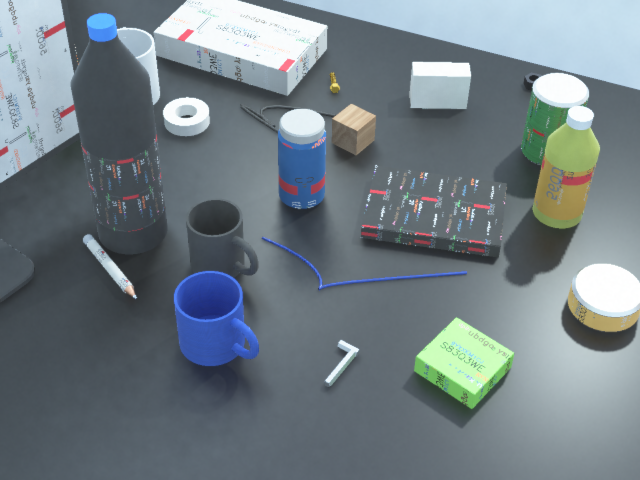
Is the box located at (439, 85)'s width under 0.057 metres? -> No
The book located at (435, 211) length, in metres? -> 0.17
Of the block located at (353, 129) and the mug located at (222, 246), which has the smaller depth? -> mug
